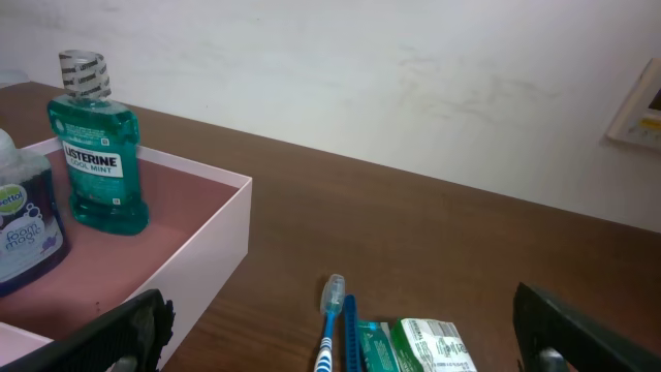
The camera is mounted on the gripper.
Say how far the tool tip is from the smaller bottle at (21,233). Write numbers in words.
twenty-nine centimetres
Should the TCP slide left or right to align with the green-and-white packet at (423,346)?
right
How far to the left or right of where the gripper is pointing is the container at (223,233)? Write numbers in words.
left nine centimetres
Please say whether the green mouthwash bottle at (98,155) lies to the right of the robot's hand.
no
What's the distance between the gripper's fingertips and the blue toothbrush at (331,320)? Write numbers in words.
twenty-two centimetres
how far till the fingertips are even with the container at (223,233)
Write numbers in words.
seventeen centimetres
